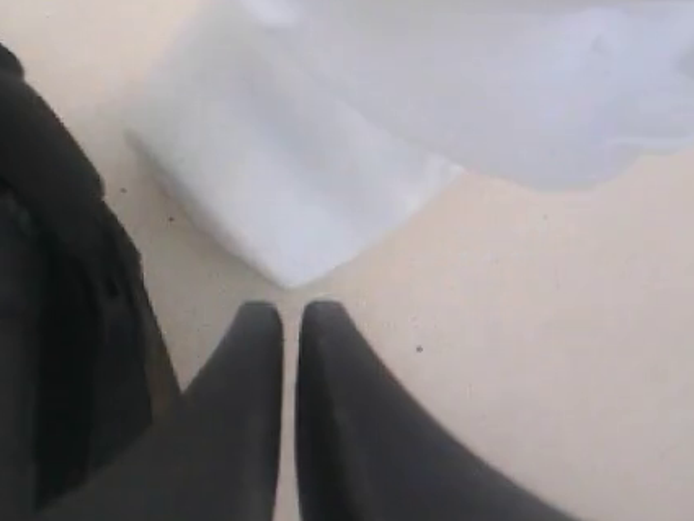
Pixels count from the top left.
sensor-to-surface at (642, 317) distance:
44.5 cm
3D dist the surface at (116, 134) to the surface at (361, 193):
13.4 cm
measured depth of the surface at (250, 201):
38.6 cm
